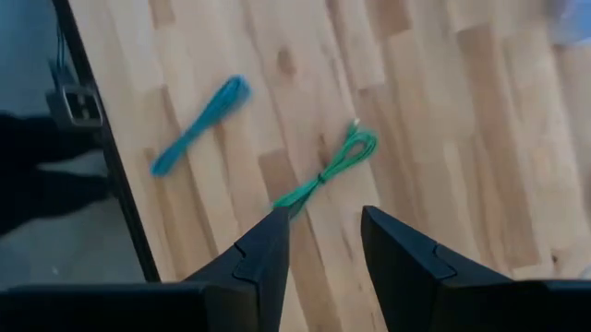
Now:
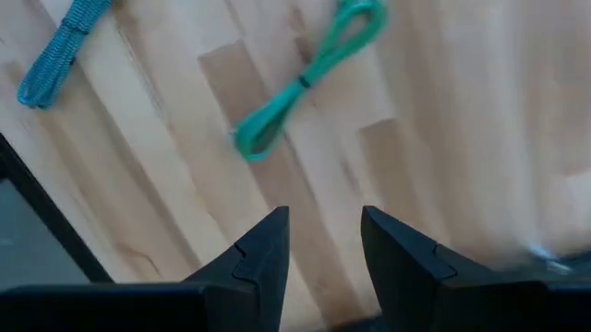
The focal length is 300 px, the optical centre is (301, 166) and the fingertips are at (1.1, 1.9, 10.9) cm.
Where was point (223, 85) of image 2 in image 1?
[270, 175]
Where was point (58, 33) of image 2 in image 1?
[181, 138]
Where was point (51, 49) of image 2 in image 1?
[175, 145]
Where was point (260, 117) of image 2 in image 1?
[291, 197]
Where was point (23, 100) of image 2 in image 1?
[151, 171]
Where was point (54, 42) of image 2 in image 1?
[178, 142]
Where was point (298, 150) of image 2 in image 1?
[313, 224]
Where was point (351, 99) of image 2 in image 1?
[352, 194]
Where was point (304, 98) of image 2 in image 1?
[320, 190]
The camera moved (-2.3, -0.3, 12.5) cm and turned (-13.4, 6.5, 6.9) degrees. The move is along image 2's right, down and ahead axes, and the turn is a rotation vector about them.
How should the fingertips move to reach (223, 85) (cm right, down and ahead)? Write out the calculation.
Match in image 1: (270, 175)
Lens distortion: small
With the camera's turn undone = (270, 175) rotated by (13.4, -6.5, -6.9) degrees = (231, 110)
Shift in y = 110 - 85 = 25 px
Pixels from centre = 110 - 166 = -56 px
Depth = (focal length · move down - pixels from centre · move ahead) / shift = (300 · (-0.3) - (-56) · 12.5) / 25 = (-90 - (-700)) / 25 = 610 / 25 = 24.4 cm
Right of the camera = (x - centre x) · depth / focal length = (223 - 301) · 24.4 / 300 = -6.3 cm
Down from the camera = (y - centre y) · depth / focal length = (85 - 166) · 24.4 / 300 = -6.6 cm
From the fingertips = (right, down, depth) - fingertips = (-6.3, -6.6, 24.4) - (1.1, 1.9, 10.9) = (-7.4, -8.5, 13.5) cm
Would the fingertips close on that exact spot? no
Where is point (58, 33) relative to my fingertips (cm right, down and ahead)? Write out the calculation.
Match in image 1: (181, 138)
Lens distortion: small
With the camera's turn undone = (181, 138) rotated by (13.4, -6.5, -6.9) degrees = (125, 79)
Shift in x = 125 - 58 = 67 px
Pixels from centre = 125 - 301 = -176 px
Depth = (focal length · move right - pixels from centre · move ahead) / shift = (300 · (-2.3) - (-176) · 12.5) / 67 = (-690 - (-2200)) / 67 = 1510 / 67 = 22.5 cm
Right of the camera ≈ -18.5 cm
Down from the camera ≈ -10.1 cm
From the fingertips = (right, down, depth) - fingertips = (-18.5, -10.1, 22.5) - (1.1, 1.9, 10.9) = (-19.6, -12.0, 11.6) cm
Would the fingertips close on that exact spot? no
